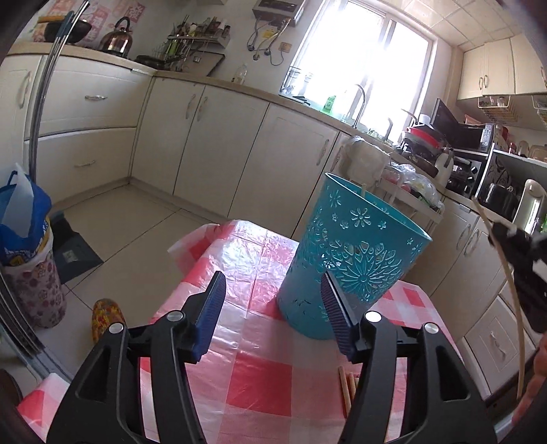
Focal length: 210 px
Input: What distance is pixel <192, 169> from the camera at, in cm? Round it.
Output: 109 cm.
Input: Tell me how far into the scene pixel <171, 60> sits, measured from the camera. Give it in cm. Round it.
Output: Its depth is about 102 cm.
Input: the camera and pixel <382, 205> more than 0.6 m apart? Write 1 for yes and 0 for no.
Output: 0
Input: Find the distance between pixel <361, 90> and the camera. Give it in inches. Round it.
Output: Its depth is about 44 in.
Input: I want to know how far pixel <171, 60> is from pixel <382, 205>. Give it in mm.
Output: 1596 mm
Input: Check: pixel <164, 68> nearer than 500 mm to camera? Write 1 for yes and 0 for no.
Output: 0
